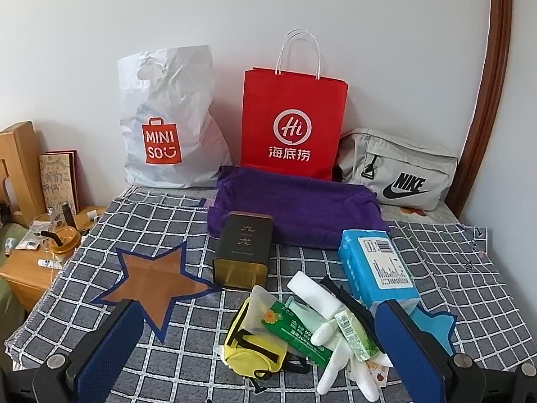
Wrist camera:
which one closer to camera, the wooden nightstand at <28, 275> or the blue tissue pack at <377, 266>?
The blue tissue pack.

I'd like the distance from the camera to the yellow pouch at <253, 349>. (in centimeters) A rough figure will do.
About 30cm.

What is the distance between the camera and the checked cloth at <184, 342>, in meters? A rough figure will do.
About 0.33m.

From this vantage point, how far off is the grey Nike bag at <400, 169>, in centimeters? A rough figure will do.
About 62cm.

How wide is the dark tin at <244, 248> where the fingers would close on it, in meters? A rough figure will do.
About 0.08m.

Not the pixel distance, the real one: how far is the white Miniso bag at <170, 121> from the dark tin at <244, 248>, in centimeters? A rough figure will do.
About 30cm.

